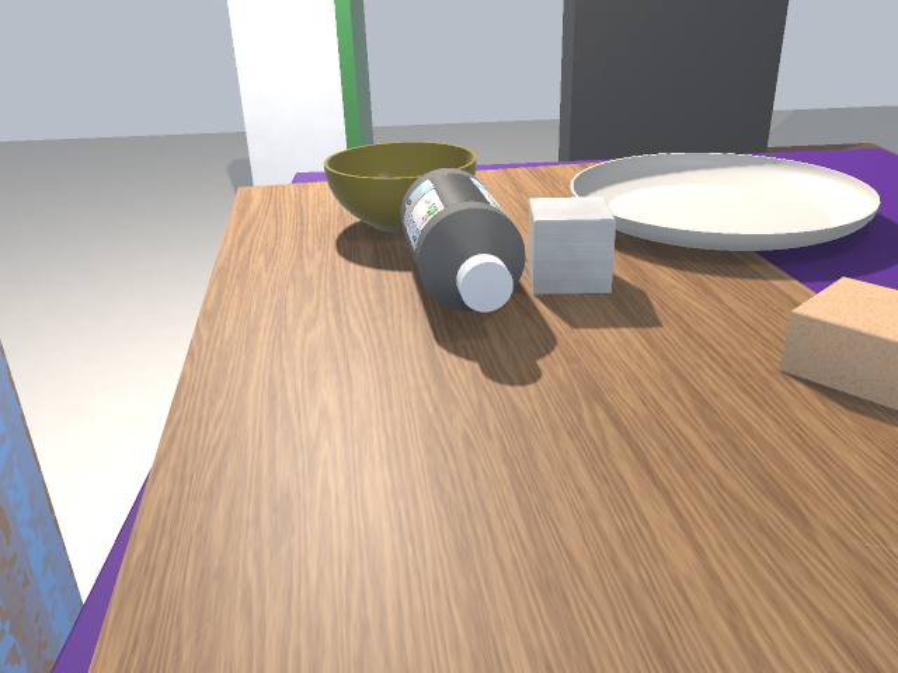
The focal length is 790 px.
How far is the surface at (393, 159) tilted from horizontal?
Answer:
~77°.
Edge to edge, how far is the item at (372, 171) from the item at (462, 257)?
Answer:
~0.03 m.
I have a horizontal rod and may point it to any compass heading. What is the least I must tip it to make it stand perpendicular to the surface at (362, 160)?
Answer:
~10°.
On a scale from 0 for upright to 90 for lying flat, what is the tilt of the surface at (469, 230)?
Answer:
~53°.
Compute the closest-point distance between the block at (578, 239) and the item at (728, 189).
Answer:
~0.04 m.
